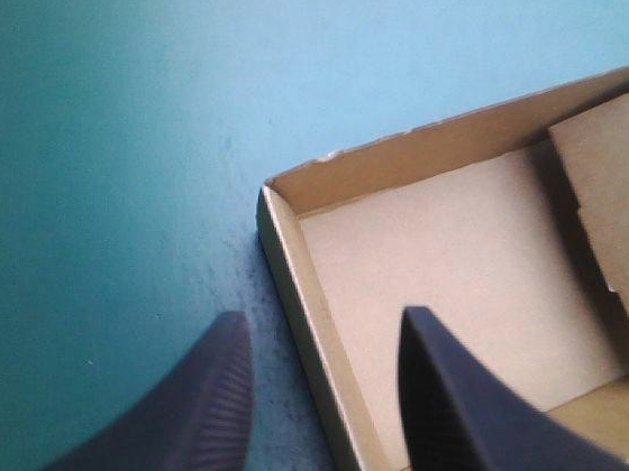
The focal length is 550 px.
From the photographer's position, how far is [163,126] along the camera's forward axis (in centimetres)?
41.0

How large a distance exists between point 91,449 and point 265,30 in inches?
16.03

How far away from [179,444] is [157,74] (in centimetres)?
38.9

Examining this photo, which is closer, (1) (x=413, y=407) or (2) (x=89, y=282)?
(1) (x=413, y=407)

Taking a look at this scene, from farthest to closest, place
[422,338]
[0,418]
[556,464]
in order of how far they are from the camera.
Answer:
[0,418] → [422,338] → [556,464]

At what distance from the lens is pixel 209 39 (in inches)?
16.76

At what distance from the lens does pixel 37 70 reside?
40.3 centimetres

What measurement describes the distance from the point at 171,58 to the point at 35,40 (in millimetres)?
97

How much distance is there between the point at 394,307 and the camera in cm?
38.2

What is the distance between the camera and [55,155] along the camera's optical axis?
0.395m

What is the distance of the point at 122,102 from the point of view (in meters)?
0.409

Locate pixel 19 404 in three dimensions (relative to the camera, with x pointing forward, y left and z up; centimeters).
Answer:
(36.5, 18.7, -10.7)

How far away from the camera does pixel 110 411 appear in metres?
0.363

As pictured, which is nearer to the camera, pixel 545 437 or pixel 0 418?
pixel 545 437

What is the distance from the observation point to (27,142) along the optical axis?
1.288 feet

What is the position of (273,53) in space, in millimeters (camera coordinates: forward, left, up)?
(431, 32, 144)

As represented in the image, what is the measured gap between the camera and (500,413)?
7.9cm

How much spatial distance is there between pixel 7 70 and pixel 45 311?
176 millimetres

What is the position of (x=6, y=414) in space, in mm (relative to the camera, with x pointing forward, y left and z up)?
(364, 194, -113)

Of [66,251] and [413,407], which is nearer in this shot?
[413,407]

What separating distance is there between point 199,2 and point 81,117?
12.7 centimetres

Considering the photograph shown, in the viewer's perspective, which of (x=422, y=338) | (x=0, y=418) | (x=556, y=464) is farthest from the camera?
(x=0, y=418)
